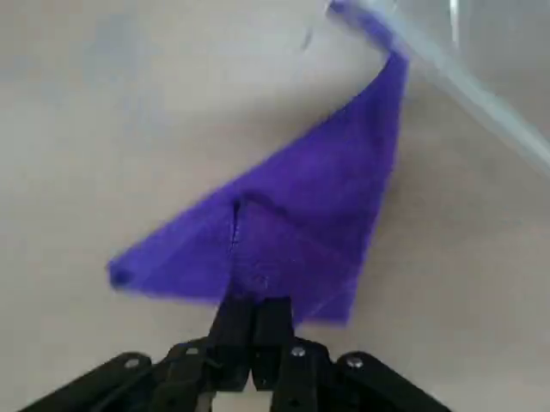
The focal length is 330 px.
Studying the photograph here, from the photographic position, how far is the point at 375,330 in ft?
0.925

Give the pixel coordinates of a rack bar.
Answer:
(464, 69)

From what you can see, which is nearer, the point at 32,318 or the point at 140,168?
the point at 140,168

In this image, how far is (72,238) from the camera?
0.910 feet

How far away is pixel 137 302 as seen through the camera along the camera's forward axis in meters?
0.296

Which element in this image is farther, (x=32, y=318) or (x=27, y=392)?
(x=27, y=392)

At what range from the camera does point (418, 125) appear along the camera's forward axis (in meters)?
0.217

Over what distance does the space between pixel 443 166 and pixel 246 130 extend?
13.7 cm

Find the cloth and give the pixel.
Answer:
(292, 223)

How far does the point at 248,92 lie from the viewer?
8.66 inches

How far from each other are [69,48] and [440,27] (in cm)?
23.8

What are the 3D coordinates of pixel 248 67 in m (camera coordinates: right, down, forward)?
(-0.019, -0.092, 0.214)

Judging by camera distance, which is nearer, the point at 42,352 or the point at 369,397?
the point at 369,397

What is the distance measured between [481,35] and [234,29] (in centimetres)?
14.9

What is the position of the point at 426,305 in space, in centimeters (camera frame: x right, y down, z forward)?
(12.1, 7.8, 26.7)

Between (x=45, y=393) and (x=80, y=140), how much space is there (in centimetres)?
29.4

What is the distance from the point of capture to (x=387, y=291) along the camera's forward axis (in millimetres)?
266

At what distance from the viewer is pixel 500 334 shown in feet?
0.886

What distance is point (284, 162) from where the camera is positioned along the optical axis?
238 mm
